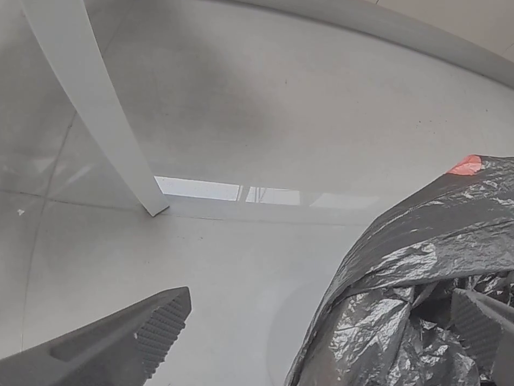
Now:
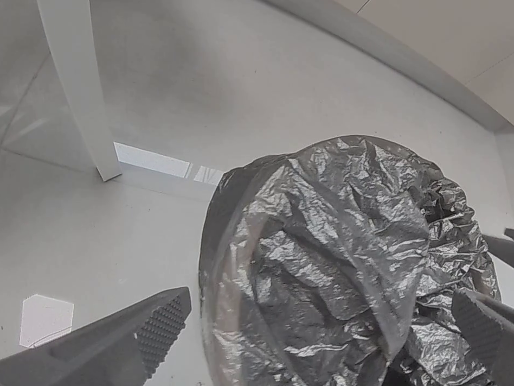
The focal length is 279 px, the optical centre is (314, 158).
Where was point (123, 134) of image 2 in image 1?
[163, 167]
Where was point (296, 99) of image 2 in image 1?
[332, 102]
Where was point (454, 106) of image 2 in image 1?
[494, 80]
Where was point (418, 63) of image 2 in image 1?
[450, 43]
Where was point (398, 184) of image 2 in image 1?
moved
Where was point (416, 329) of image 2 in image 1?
hidden
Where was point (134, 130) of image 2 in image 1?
[175, 161]
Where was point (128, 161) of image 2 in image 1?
[174, 193]
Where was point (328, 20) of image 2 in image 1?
[349, 18]
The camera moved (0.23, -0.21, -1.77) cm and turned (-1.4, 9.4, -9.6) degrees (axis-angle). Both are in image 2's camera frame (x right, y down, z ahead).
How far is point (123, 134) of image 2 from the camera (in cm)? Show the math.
Same point in image 1: (163, 167)
Lens distortion: too large to triangulate
Depth ~ 32.8 cm
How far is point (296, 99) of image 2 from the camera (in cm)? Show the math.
Same point in image 1: (332, 102)
Lens distortion: small
Corrected for the turn = (332, 102) rotated by (1.4, -9.4, 9.6) degrees = (296, 95)
Shift in y = 95 - 99 = -4 px, too small to triangulate
Depth ~ 51.1 cm
